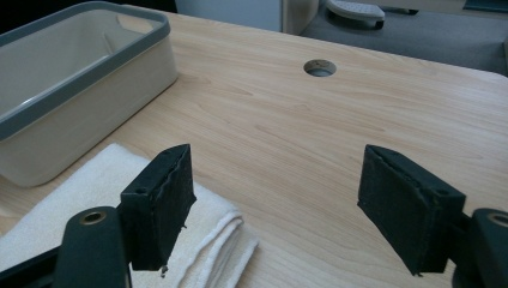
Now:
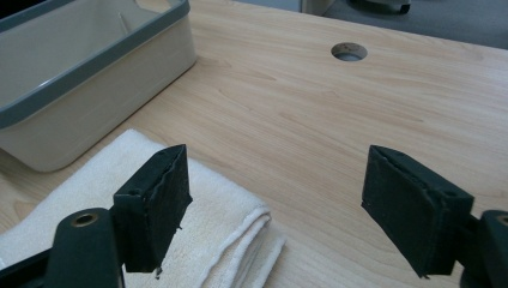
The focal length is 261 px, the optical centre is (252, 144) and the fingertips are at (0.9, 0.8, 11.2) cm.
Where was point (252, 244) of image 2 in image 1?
[225, 245]
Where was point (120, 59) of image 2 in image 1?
[104, 78]
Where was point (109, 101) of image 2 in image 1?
[93, 117]
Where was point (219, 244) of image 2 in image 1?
[195, 246]
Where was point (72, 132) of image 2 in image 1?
[56, 147]
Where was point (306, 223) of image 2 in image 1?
[277, 226]
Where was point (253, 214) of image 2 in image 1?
[226, 218]
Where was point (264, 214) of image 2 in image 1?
[236, 217]
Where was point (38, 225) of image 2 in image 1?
[24, 235]
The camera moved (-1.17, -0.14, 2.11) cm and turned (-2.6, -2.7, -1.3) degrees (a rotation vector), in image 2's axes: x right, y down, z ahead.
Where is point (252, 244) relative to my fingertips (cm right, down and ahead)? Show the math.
Match in image 1: (225, 245)
Lens distortion: small
Corrected for the turn = (225, 245) rotated by (2.6, 2.7, 1.3) degrees = (236, 231)
Parallax in x = 236 - 252 = -16 px
Pixels from centre = 236 - 252 = -16 px
Depth = (focal length · move right - pixels from centre · move ahead) / parallax = (261 · (-1.17) - (-16) · 2.11) / (-16) = (-305.37 - (-33.76)) / (-16) = -271.61 / (-16) = 17.0 cm
Right of the camera = (x - centre x) · depth / focal length = (252 - 252) · 17.0 / 261 = 0.0 cm
Down from the camera = (y - centre y) · depth / focal length = (244 - 144) · 17.0 / 261 = 6.5 cm
Offset = (right, down, depth) - fingertips = (0.0, 6.5, 17.0) - (0.9, 0.8, 11.2) = (-0.9, 5.7, 5.8) cm
Between the fingers? no
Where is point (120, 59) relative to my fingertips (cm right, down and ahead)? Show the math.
Match in image 1: (104, 78)
Lens distortion: small
Corrected for the turn = (104, 78) rotated by (2.6, 2.7, 1.3) degrees = (120, 64)
Parallax in y = 64 - 59 = 5 px, too small to triangulate
Estimated depth ≈ 26.8 cm
Right of the camera ≈ -13.7 cm
Down from the camera ≈ -8.8 cm
Offset = (right, down, depth) - fingertips = (-13.7, -8.8, 26.8) - (0.9, 0.8, 11.2) = (-14.6, -9.6, 15.6) cm
Between the fingers? no
